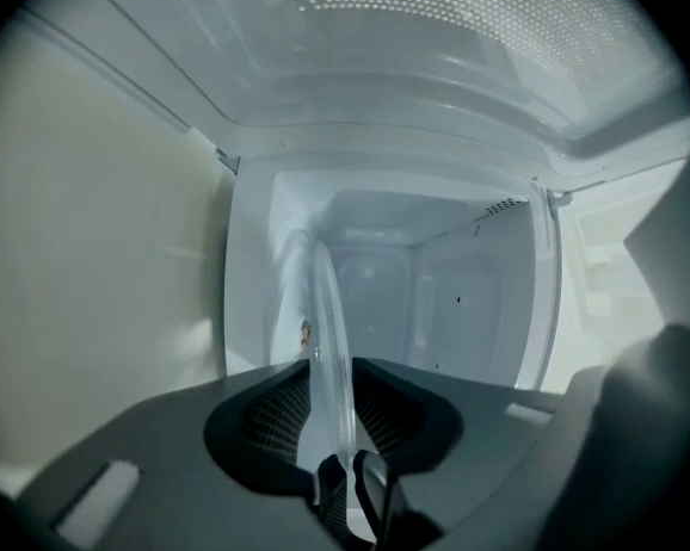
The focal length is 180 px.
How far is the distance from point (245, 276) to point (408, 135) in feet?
0.371

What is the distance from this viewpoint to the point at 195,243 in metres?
0.088

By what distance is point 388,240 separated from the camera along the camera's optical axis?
0.322m

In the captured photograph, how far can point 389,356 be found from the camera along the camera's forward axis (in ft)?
1.154

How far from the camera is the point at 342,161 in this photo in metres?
0.091

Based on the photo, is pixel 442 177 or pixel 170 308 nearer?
pixel 170 308

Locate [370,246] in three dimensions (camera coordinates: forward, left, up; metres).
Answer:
(0.351, -0.051, 0.058)

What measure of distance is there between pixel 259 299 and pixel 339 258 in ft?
0.876

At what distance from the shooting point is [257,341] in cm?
9.6

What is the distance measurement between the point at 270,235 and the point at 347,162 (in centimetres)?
6.0

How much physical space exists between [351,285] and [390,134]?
298mm

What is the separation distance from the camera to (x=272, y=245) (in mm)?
98

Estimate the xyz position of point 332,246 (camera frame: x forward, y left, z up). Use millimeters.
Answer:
(352, 25, 58)

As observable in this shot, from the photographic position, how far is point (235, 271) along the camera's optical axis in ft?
0.309

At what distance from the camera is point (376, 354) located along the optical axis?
353 millimetres

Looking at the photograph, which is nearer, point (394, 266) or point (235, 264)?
point (235, 264)

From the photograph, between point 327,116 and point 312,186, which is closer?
point 327,116

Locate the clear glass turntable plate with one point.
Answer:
(326, 320)
